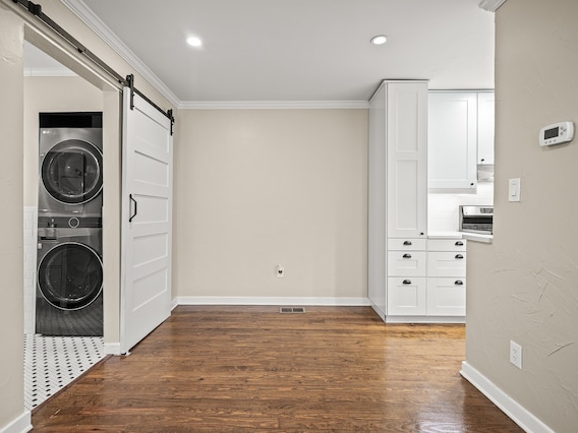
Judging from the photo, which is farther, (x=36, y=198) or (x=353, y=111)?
(x=353, y=111)

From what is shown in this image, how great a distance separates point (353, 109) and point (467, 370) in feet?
9.90

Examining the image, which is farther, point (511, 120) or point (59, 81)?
point (59, 81)

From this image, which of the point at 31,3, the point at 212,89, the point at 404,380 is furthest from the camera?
the point at 212,89

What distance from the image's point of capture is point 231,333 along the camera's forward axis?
3214 mm

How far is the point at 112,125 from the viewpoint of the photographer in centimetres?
271

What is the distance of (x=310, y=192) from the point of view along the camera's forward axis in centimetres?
424

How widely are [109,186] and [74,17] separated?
1.16m

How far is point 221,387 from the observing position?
2.21 meters

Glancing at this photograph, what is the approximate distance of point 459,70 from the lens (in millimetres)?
3300

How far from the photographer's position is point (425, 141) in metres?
3.53

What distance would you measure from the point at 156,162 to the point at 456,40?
9.17 ft

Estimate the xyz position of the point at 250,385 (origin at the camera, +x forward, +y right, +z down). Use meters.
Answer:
(2.24, -0.25, 1.10)

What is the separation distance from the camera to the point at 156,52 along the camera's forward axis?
2866 mm

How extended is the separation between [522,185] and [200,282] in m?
3.46

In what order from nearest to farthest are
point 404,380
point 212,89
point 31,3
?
point 31,3 < point 404,380 < point 212,89

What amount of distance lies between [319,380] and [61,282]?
2364mm

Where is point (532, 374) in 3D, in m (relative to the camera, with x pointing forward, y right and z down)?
(1.78, 1.23, 0.80)

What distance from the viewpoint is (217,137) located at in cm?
424

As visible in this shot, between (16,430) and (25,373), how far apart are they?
832mm

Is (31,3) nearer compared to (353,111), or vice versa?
(31,3)

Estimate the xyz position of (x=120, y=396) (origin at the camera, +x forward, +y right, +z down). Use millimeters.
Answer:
(2092, -1027, 1100)

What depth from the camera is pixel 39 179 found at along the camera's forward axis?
2.97 m
